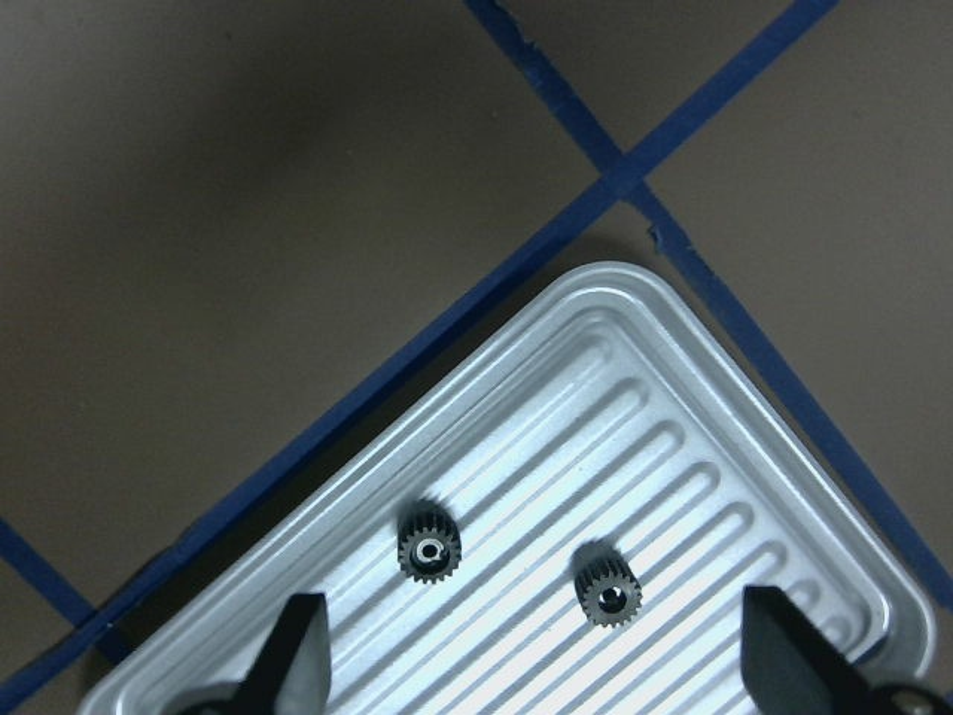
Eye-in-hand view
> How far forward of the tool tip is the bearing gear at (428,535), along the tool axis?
Still 2.8 in.
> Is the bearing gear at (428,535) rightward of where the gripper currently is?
no
